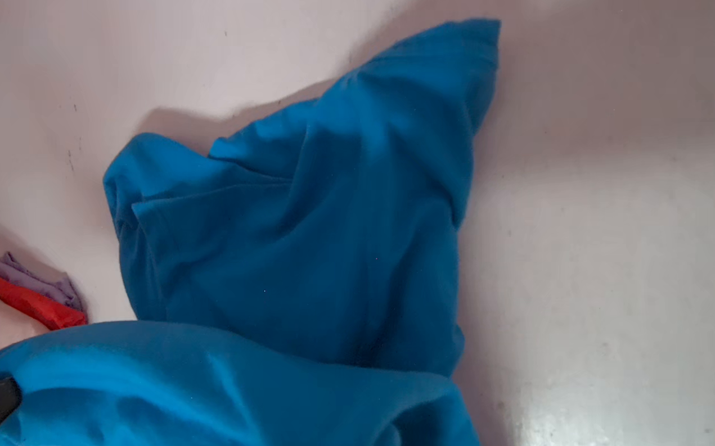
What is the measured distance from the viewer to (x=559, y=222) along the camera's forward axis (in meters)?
0.15

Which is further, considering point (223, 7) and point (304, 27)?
point (223, 7)

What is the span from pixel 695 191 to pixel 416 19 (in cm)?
10.7

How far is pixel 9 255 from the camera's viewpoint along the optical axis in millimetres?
439

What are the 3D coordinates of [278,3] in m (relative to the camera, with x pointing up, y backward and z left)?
(0.103, -0.194, 0.041)

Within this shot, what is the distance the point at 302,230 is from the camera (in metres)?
0.18

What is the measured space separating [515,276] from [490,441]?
7.0 centimetres

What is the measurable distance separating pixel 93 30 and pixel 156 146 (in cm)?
13.2

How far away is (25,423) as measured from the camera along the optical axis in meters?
0.18

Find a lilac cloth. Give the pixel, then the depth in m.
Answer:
[40,282], 0.383 m

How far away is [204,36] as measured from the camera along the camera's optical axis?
221 mm

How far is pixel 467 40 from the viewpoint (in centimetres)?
14.2

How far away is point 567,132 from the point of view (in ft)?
0.47

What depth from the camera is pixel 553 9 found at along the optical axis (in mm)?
143

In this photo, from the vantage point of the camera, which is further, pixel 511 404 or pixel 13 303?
pixel 13 303

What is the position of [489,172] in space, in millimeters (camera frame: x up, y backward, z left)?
(17, -156, -48)

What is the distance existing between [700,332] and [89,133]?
1.281 ft

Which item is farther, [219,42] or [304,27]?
[219,42]
